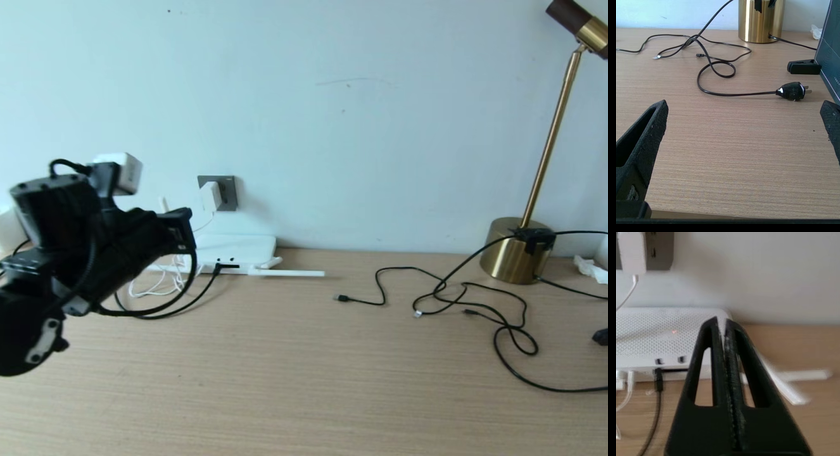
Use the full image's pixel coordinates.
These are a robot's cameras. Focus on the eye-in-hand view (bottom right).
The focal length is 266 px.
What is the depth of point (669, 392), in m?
0.35
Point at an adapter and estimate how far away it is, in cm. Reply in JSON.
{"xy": [631, 243], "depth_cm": 30.3}
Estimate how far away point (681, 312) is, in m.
0.42
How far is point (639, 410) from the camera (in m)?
0.33
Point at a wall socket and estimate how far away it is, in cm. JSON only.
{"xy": [663, 241], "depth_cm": 34.2}
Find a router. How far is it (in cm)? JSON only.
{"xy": [653, 337], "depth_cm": 37.4}
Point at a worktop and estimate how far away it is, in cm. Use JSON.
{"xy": [824, 440], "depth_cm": 31.8}
